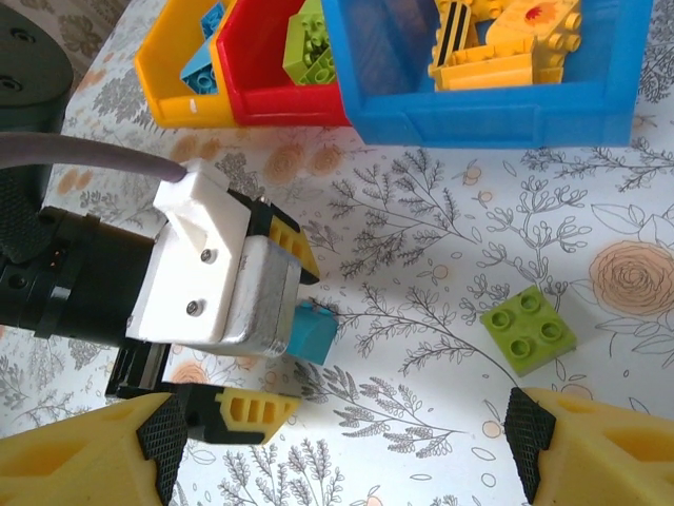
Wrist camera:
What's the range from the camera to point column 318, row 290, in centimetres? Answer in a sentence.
The depth is 28.3 centimeters.
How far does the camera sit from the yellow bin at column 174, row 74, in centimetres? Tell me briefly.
41.4 centimeters or so.
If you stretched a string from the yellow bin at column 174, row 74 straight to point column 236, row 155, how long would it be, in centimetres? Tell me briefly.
11.7 centimeters
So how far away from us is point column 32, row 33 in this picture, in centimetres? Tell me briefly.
Roughly 13.5 centimeters.
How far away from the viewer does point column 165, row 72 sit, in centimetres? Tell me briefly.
Estimated at 40.6 centimeters.
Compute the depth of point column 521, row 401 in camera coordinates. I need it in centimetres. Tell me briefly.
Maybe 8.7 centimeters.
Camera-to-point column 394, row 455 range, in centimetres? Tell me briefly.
Roughly 21.8 centimeters.
